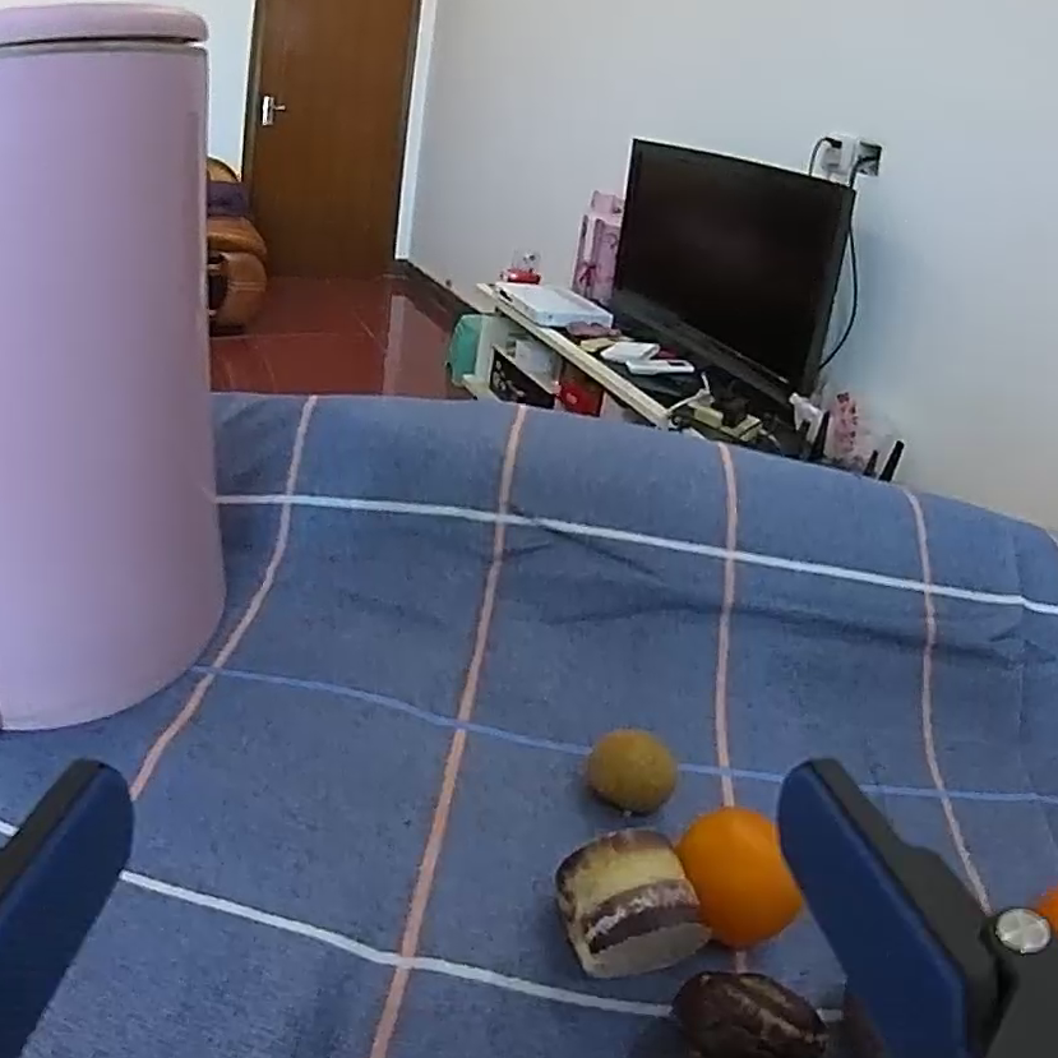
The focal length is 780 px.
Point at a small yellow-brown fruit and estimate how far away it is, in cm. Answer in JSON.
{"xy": [634, 767], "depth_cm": 22.0}
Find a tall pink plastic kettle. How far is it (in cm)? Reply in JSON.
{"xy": [17, 162], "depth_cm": 14.8}
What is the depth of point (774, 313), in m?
1.481
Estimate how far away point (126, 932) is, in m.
0.166
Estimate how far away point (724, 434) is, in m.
1.404
